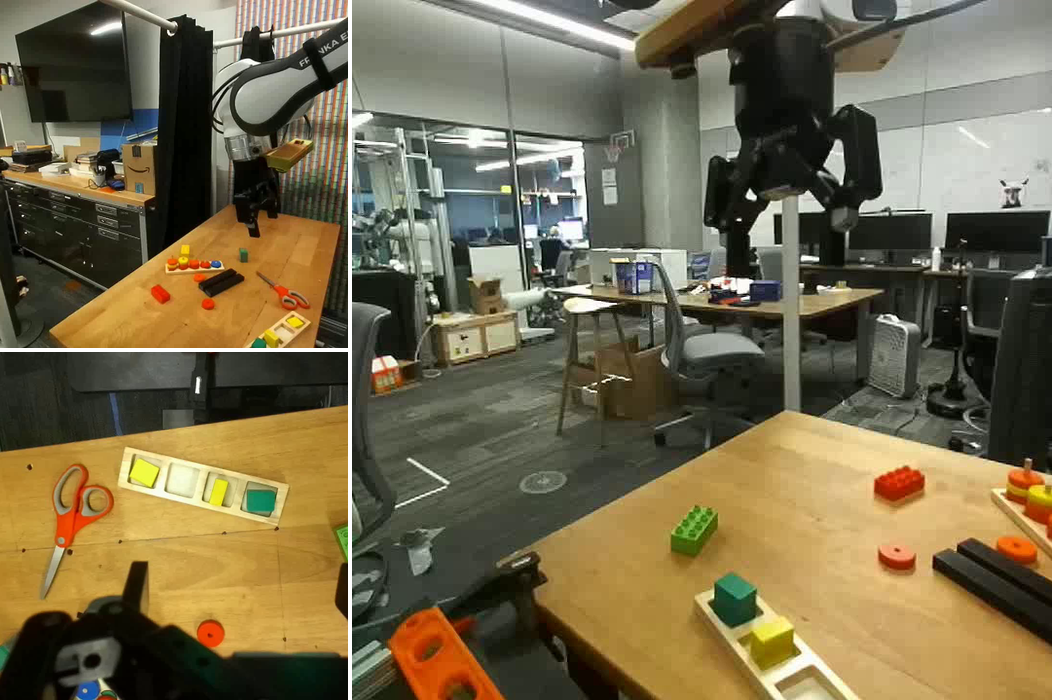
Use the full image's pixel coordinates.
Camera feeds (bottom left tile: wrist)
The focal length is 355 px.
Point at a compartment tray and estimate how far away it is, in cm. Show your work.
Position in the image: (199, 494)
Opposite edges: (121, 467), (284, 505)
Size in pixels = √((284 - 121)² + (505 - 467)²) = 167 px
True size ≈ 21.9 cm
Depth = focal length × true size / size in pixels = 355 × 21.9 / 167 = 46.6 cm
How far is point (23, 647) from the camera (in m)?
0.10
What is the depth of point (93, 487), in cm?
48.6
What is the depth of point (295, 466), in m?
0.45
